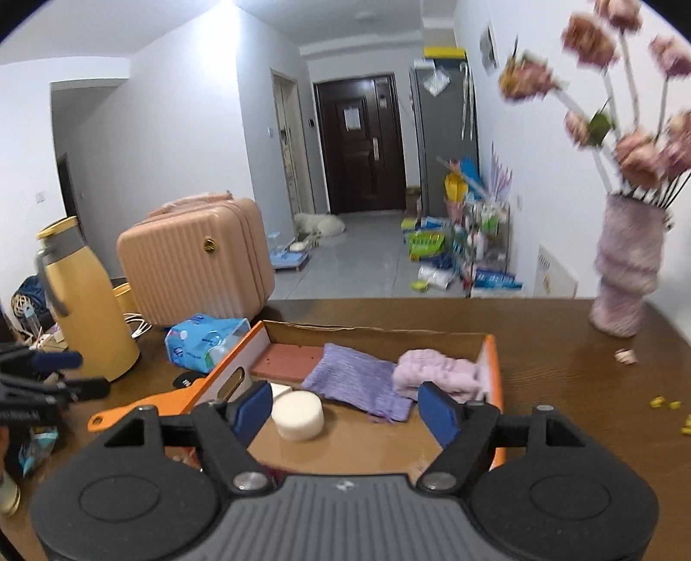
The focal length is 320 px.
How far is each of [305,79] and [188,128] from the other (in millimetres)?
2319

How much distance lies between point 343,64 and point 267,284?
4.677 metres

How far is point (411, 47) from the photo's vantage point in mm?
3355

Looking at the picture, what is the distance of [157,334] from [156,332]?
1.7 cm

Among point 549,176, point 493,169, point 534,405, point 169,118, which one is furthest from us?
point 169,118

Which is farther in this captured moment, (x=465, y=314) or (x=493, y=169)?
(x=493, y=169)

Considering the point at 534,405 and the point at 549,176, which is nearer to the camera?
the point at 534,405

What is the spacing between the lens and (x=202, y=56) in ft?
6.579

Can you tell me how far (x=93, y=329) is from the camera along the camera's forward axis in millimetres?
442

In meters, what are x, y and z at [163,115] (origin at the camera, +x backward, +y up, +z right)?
(-2.318, 1.927, -1.802)

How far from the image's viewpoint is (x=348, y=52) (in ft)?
11.523

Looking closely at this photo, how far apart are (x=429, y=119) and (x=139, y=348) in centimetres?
288.5

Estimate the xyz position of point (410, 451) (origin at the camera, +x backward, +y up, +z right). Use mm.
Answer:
(-325, -154, 69)

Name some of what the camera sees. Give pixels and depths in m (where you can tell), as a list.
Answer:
- orange cardboard box [492, 367]: 0.329 m
- blue tissue pack [203, 341]: 0.480 m
- pink suitcase [194, 255]: 0.521 m
- rolled lilac towel [436, 373]
- brick-red sponge block [287, 360]: 0.447 m
- white round sponge [298, 417]: 0.350 m

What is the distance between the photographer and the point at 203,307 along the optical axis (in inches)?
22.64

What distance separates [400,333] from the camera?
0.418 m

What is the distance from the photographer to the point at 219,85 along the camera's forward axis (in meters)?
2.149

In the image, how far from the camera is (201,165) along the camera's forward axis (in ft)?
8.347
